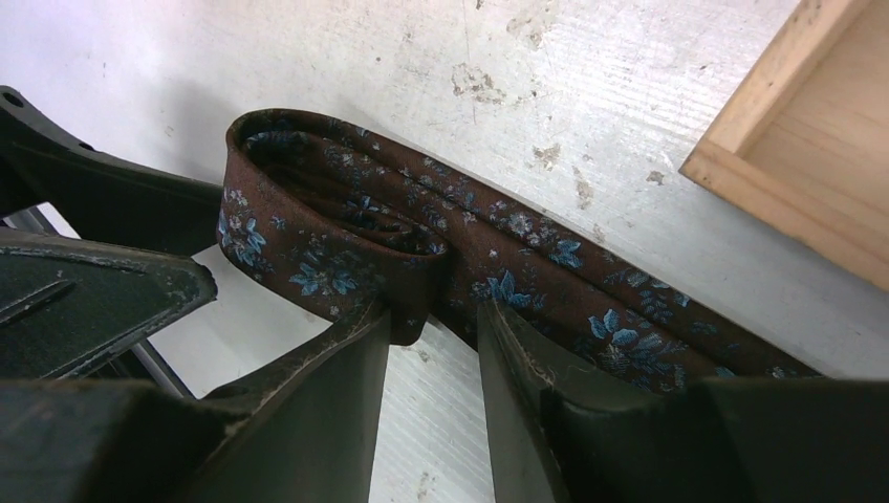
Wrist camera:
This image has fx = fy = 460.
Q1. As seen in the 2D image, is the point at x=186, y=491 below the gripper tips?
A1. Yes

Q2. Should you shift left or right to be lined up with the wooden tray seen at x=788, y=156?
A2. Right

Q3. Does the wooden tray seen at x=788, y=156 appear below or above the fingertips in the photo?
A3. Above

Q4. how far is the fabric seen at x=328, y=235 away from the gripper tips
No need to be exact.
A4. ~4 centimeters

